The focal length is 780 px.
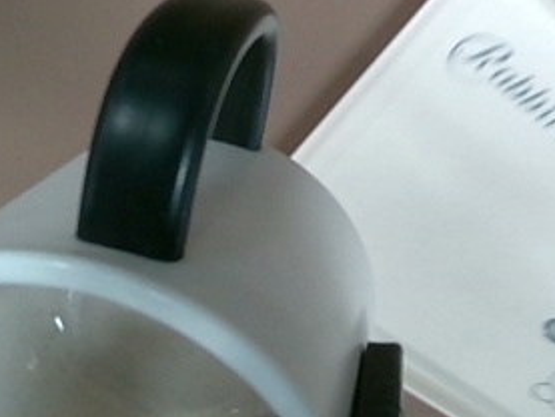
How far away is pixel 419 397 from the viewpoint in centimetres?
47.0

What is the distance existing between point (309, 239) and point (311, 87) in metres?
0.24

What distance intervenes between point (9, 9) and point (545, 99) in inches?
10.36

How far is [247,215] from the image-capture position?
141mm

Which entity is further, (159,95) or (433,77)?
(433,77)

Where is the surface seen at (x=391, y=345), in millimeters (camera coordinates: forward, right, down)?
(162, 24, 28)

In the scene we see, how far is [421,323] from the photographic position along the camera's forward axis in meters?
0.45

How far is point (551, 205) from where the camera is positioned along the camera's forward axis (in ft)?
1.35

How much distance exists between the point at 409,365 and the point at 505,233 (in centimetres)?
9.9

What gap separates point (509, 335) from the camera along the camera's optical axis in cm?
45.0

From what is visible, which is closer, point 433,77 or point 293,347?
point 293,347

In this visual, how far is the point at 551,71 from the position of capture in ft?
1.24

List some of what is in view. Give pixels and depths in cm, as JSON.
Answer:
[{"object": "black handle", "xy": [179, 123], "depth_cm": 11.0}]

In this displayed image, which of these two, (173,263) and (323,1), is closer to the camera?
(173,263)

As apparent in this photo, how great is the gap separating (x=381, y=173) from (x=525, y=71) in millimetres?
91

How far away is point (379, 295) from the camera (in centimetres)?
43.7

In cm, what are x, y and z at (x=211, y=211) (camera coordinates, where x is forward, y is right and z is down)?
(13.5, -1.1, 0.0)

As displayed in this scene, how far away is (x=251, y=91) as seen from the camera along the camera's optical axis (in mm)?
152
